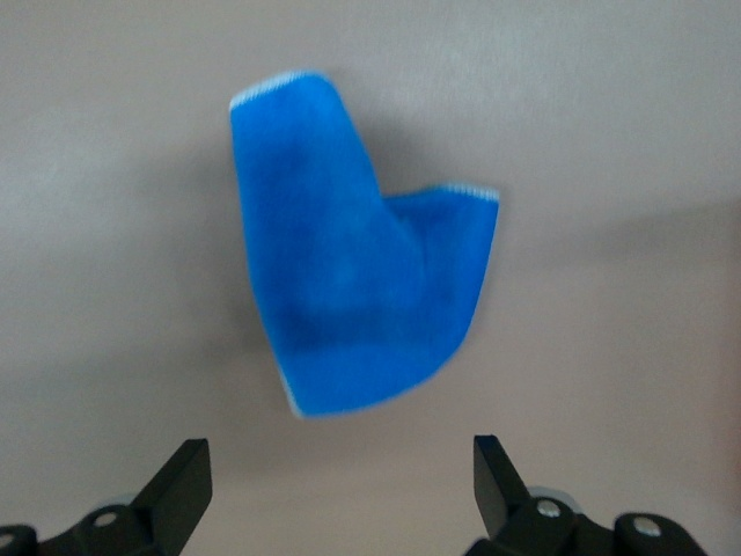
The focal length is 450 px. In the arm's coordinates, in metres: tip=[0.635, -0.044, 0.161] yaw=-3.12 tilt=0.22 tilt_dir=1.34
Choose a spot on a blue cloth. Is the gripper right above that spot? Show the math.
Blue cloth: pixel (366, 278)
Where the gripper would land: (365, 304)
Gap right in the picture ≈ 0.001 m
Gap up in the picture ≈ 0.018 m
Picture right, in the arm's axes = (cos(yaw), sin(yaw)) = (cos(-3.12), sin(-3.12)) = (-1.000, -0.022)
Picture up, in the arm's axes = (-sin(yaw), cos(yaw)) = (0.022, -1.000)
Move = gap right × picture right + gap up × picture up = 0.001 × (-1.000, -0.022) + 0.018 × (0.022, -1.000) = (-0.001, -0.018) m
Goal = tip + move = (0.635, -0.044) + (-0.001, -0.018) = (0.634, -0.062) m
Distance to move = √((-0.001)² + (-0.018)²) = 0.018 m
Lined up (within 0.02 m)? 0.018 < 0.02, so yes
